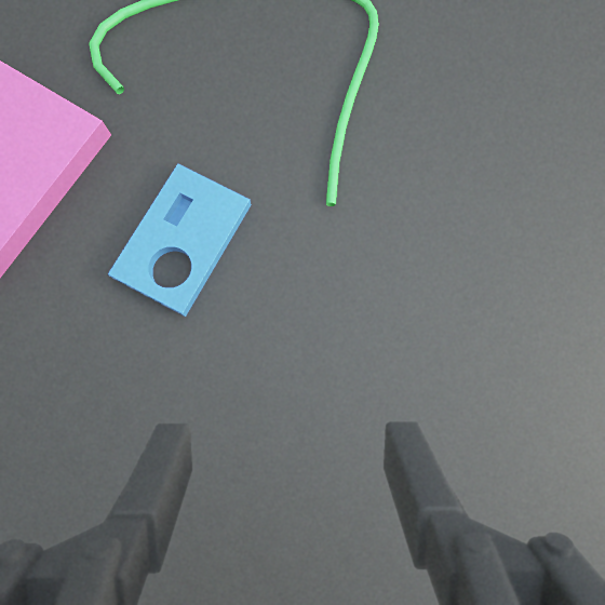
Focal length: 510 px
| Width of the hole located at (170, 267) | 2.9 centimetres |
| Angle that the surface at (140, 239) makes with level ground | 0 deg |
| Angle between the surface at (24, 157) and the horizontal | 0 deg |
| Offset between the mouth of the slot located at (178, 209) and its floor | 0.8 centimetres |
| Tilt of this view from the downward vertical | 13 deg |
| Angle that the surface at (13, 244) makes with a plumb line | 1 deg |
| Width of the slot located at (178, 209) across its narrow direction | 1.1 centimetres |
